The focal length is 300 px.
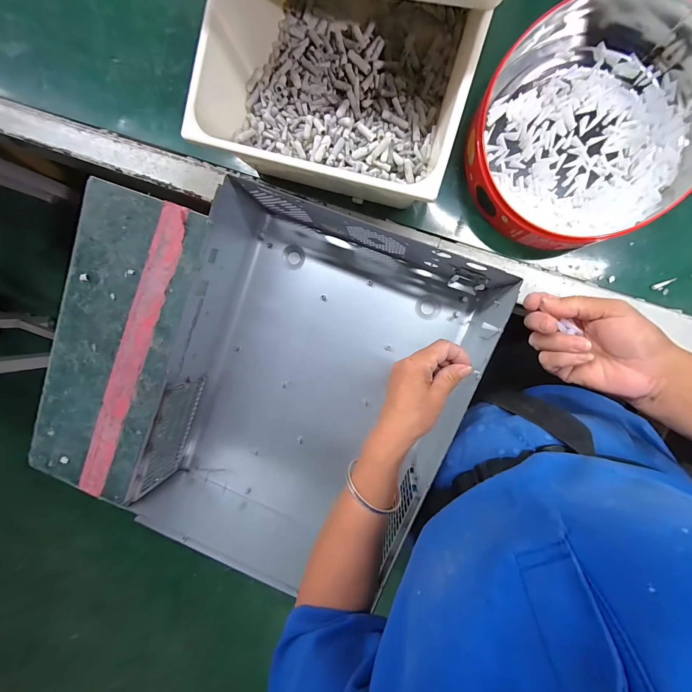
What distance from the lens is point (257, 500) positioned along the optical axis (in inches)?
18.05

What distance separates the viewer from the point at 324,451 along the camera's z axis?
1.452ft

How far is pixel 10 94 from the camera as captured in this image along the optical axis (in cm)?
44.9

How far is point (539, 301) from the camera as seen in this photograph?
0.887ft

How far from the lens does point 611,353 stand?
9.60 inches

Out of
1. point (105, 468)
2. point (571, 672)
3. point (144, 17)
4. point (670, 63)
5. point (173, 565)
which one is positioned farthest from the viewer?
point (173, 565)

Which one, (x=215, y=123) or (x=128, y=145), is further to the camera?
(x=128, y=145)

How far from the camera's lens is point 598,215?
0.361m

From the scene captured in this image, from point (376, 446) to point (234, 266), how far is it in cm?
28.9

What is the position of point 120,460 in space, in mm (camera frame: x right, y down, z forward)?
(-379, 192, 497)

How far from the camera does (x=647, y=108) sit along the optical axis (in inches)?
13.72

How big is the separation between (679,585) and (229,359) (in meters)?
0.453

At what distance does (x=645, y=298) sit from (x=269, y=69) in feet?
1.840

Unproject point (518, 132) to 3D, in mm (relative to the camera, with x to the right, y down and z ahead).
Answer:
(216, -267, 371)

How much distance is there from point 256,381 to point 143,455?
0.533 feet

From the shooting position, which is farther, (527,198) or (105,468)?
(105,468)

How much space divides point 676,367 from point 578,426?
9.1 centimetres

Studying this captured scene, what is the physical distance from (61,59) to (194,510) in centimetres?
68.2

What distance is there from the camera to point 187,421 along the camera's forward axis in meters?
0.433

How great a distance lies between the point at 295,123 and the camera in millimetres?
367

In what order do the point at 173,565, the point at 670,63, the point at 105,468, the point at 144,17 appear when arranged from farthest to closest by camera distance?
1. the point at 173,565
2. the point at 105,468
3. the point at 144,17
4. the point at 670,63

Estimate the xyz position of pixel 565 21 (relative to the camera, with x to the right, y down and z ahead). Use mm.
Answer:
(250, -371, 338)
